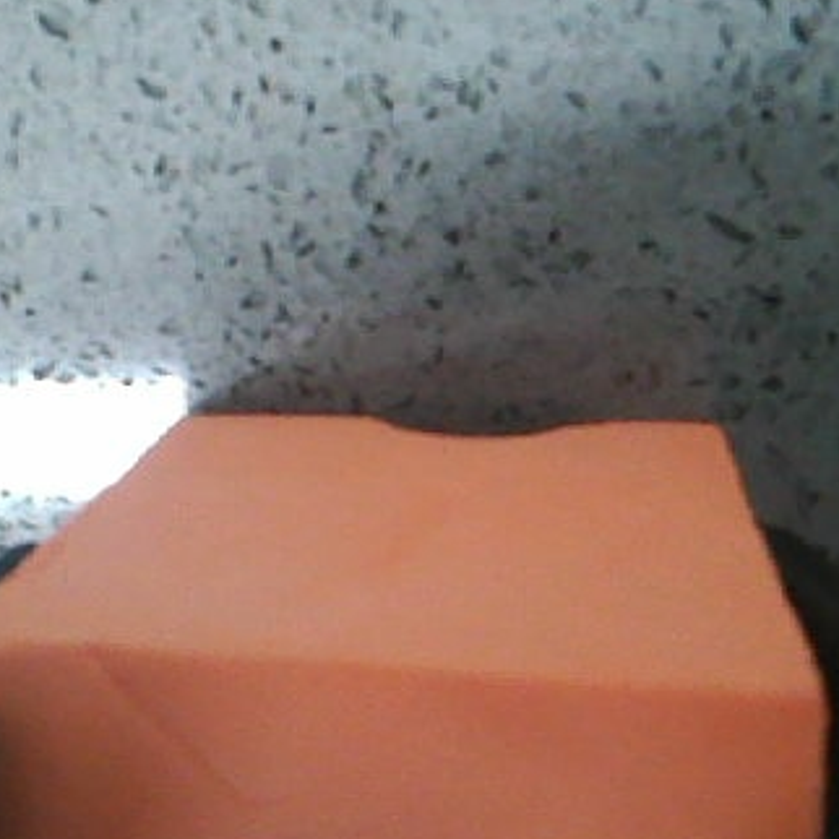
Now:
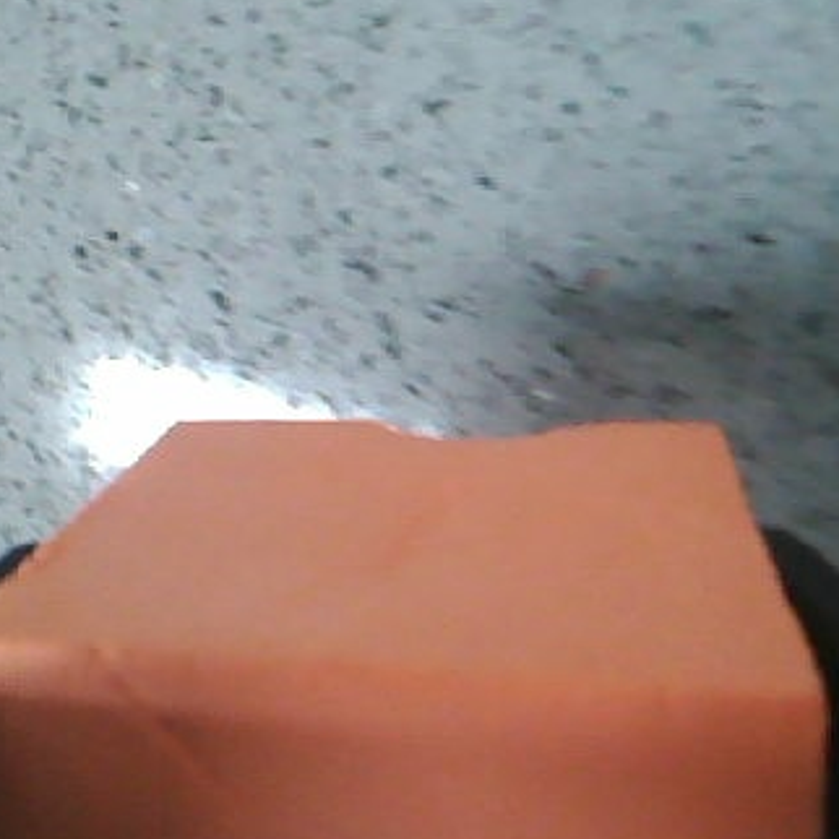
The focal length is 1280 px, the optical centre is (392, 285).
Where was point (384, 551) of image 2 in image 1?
moved
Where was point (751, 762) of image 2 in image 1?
on the gripper
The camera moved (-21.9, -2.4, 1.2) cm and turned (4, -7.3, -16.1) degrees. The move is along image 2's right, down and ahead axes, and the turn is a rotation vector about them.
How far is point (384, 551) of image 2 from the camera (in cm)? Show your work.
Same point in image 1: it moved, so can't triangulate
Estimated depth ≈ 9.5 cm
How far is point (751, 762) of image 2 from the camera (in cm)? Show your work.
Same point in image 1: it moves with the camera, so can't triangulate
Estimated depth ≈ 7.8 cm
